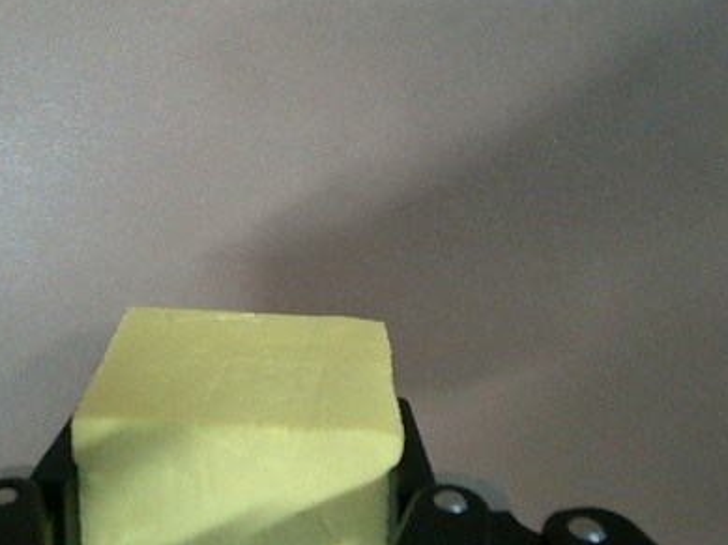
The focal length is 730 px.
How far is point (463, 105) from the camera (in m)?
0.237
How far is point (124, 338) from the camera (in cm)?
15.1
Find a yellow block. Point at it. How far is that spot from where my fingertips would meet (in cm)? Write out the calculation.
Where the fingertips would meet: at (244, 454), depth ≈ 16.4 cm
Yellow block: at (236, 435), depth ≈ 12.4 cm
Forward = object depth - fingertip depth = 12.4 - 16.4 = -4.0 cm
Right of the fingertips ≈ 0.1 cm
Down from the fingertips ≈ -1.8 cm
Total distance = sqrt(forward^2 + right^2 + down^2) = sqrt((-4.0)^2 + 0.1^2 + (-1.8)^2) = 4.4 cm
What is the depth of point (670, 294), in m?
0.249
